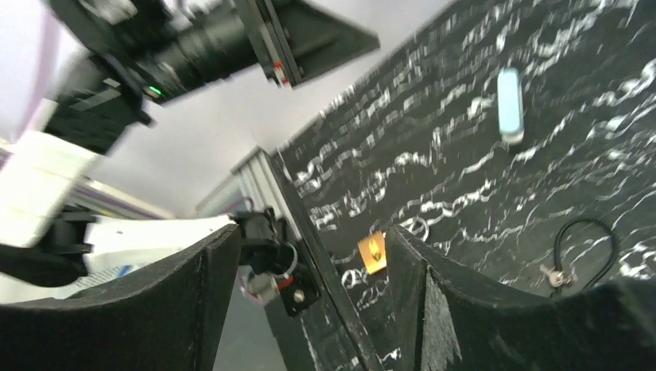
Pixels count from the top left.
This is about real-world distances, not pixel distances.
Report the point-to-point distance between the spot at pixel column 21, row 63 and the spot at pixel column 328, row 180. Round it. Write numbers in words.
=> fifty-four centimetres
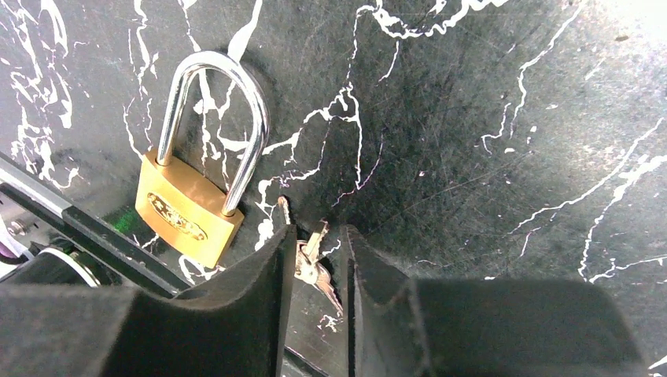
Report the point-to-point distance between the spot at pixel column 307, row 59 and the spot at pixel column 359, row 88. Round it. Write numbers in words.
=> two centimetres
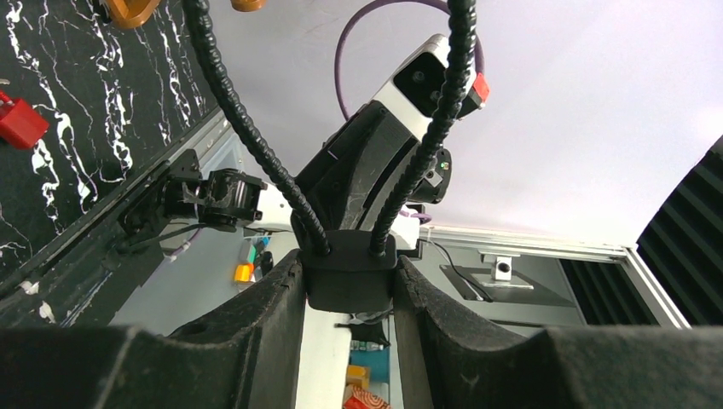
Report the point-to-point distance between the spot at pixel column 185, row 207 and the spot at pixel column 639, row 217. Round it. Write numbers in words.
=> ninety-three centimetres
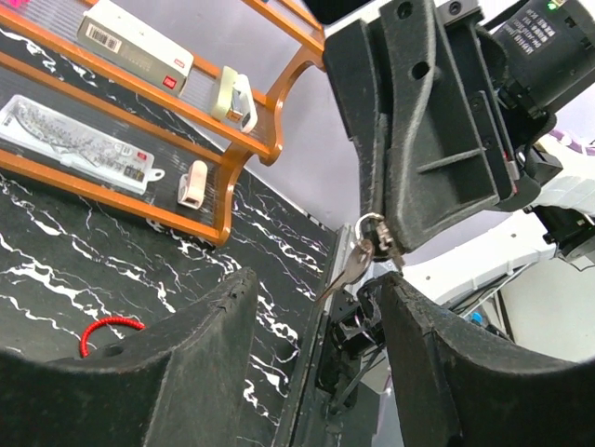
Report the point-to-point distance between the spot at pixel column 464, row 407 and the spot at pixel column 146, row 321. Round it. Write numbers in words.
=> forty-five centimetres
